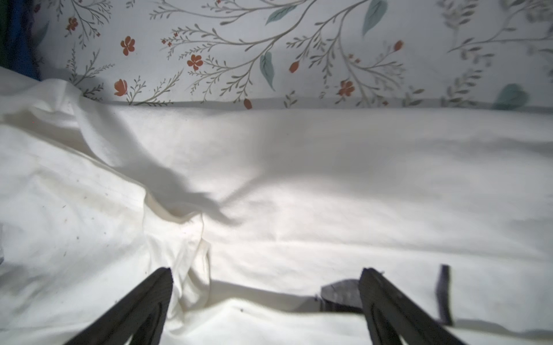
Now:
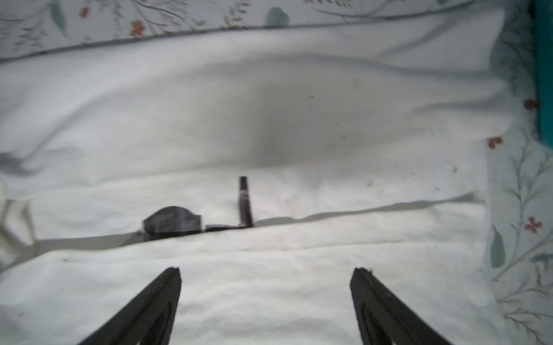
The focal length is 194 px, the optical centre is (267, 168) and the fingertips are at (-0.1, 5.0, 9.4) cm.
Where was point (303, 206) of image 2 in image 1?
[521, 316]
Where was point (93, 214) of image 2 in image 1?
[271, 267]
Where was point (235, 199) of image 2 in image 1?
[432, 287]
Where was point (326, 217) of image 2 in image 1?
out of view
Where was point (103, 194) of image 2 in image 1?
[285, 250]
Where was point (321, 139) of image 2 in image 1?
out of view
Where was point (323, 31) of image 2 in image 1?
out of view
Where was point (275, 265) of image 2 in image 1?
out of view
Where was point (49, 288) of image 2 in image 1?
[219, 331]
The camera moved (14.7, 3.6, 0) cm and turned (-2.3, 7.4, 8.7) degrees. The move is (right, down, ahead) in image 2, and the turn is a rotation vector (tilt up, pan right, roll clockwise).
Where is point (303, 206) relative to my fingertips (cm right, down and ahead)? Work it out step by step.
Same point in image 1: (521, 316)
Lens distortion: small
With the camera's turn undone = (521, 316) rotated by (2.3, -7.4, -8.7) degrees = (473, 253)
Disparity in x = 473 - 303 = 170 px
Pixels from centre = 473 - 267 = 206 px
Depth = (focal length * move right - pixels from centre * move ahead) / disparity = (194 * 14.7 - 206 * 0) / 170 = (2851.8 - 0) / 170 = 2851.8 / 170 = 16.8 cm
Right of the camera ≈ 3.1 cm
Down from the camera ≈ 3.1 cm
Offset = (right, down, depth) - fingertips = (3.1, 3.1, 16.8) - (-0.1, 5.0, 9.4) = (3.2, -1.9, 7.4) cm
Between the fingers? no
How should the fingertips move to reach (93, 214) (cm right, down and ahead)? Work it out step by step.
Same point in image 1: (271, 267)
Lens distortion: small
With the camera's turn undone = (271, 267) rotated by (2.3, -7.4, -8.7) degrees = (260, 258)
Disparity in x = 260 - 93 = 167 px
Pixels from centre = 260 - 267 = -7 px
Depth = (focal length * move right - pixels from centre * move ahead) / disparity = (194 * 14.7 - (-7) * 0) / 167 = (2851.8 - 0) / 167 = 2851.8 / 167 = 17.1 cm
Right of the camera ≈ -15.3 cm
Down from the camera ≈ 3.8 cm
Offset = (right, down, depth) - fingertips = (-15.3, 3.8, 17.1) - (-0.1, 5.0, 9.4) = (-15.2, -1.2, 7.7) cm
Between the fingers? no
